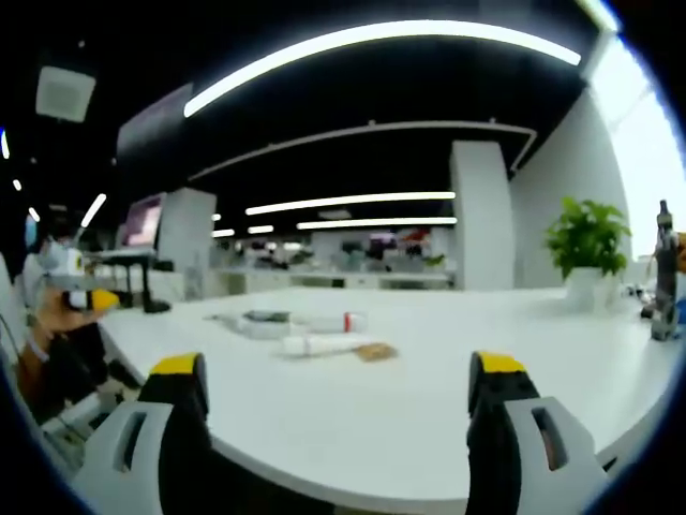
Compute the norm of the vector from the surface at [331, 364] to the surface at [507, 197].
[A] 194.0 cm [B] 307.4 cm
B

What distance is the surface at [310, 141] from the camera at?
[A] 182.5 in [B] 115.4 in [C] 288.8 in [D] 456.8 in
B

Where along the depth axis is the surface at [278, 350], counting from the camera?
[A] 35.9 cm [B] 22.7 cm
A

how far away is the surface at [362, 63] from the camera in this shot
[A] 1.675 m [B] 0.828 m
A

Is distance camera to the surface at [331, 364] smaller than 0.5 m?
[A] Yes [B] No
A

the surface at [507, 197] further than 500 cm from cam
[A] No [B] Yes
A

